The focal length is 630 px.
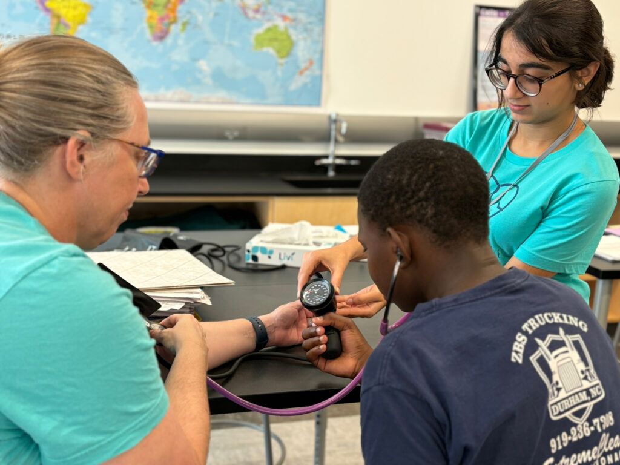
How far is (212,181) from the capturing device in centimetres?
330

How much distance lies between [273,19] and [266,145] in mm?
682

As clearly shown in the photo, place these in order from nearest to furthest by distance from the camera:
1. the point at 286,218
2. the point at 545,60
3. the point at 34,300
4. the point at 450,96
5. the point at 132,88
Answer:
the point at 34,300 < the point at 132,88 < the point at 545,60 < the point at 286,218 < the point at 450,96

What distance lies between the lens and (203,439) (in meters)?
0.91

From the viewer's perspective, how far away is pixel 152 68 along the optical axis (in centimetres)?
332

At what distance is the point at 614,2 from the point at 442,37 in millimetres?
1155

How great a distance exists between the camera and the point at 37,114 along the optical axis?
0.82 metres

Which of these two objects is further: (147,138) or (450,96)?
(450,96)

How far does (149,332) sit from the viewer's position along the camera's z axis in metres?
1.15

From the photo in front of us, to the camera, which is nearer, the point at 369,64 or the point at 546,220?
the point at 546,220

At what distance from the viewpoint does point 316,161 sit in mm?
3590

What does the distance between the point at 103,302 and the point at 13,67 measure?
13.4 inches

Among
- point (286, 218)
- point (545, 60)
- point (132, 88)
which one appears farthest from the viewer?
point (286, 218)

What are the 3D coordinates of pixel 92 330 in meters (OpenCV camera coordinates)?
(-0.26, 0.12, 0.76)

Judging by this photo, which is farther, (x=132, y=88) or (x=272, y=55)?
(x=272, y=55)

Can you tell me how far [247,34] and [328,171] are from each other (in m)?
0.86

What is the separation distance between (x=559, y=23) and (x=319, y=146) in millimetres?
2371

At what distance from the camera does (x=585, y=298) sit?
1.51m

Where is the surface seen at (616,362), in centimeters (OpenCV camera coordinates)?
(47, 20, 96)

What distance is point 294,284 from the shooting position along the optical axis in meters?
1.68

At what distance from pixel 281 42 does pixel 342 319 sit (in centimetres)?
253

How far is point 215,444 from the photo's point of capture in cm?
245

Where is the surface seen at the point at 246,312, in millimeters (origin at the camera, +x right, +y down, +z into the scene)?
(-146, 184, 1450)
